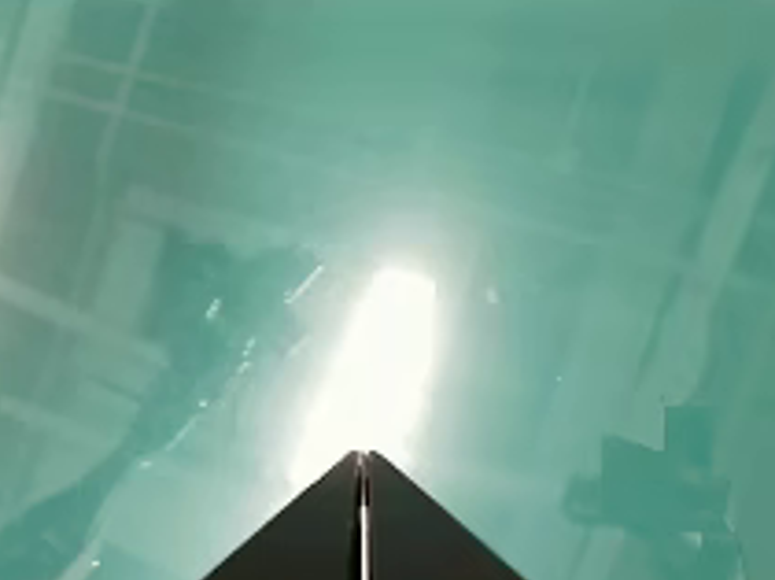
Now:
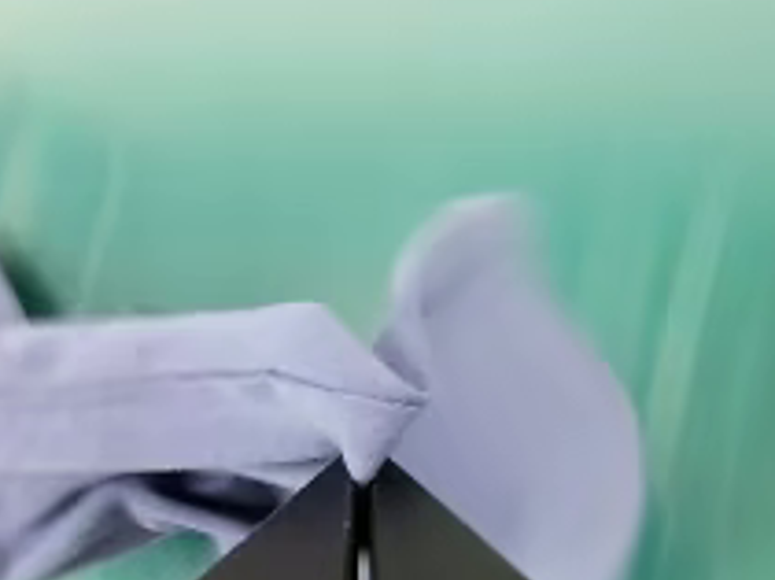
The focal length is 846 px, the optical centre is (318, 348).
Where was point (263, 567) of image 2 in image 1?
on the gripper
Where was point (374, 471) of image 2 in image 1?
on the gripper
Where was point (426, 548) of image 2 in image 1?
on the gripper
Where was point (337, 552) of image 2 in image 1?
on the gripper
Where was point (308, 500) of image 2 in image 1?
on the gripper
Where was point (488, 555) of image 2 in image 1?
on the gripper
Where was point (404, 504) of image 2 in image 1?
on the gripper
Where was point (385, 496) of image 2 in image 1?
on the gripper
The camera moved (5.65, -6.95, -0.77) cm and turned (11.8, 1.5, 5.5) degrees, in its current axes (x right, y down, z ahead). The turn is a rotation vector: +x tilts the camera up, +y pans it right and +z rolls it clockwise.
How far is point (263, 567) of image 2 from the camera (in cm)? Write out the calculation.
Match in image 1: it moves with the camera, so can't triangulate
Depth by eye ≈ 11.6 cm
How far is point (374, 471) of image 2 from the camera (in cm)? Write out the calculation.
Match in image 1: it moves with the camera, so can't triangulate
Depth by eye ≈ 15.5 cm
